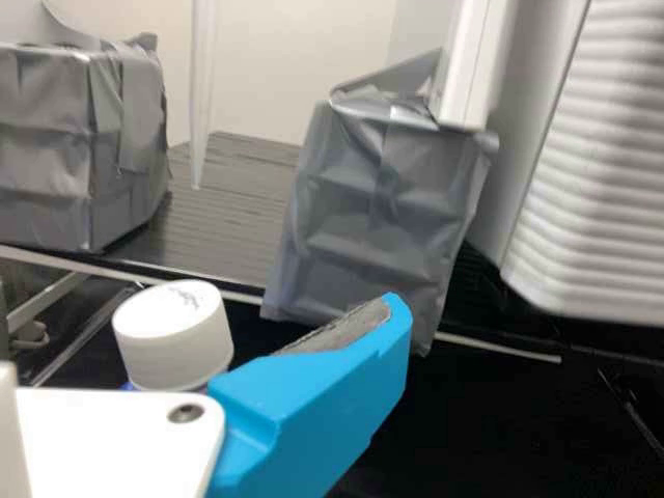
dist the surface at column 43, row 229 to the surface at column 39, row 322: 0.22 m
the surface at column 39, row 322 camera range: 0.44 m
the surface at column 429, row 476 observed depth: 0.35 m
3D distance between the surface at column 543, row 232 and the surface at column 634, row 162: 0.04 m
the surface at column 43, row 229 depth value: 0.27 m
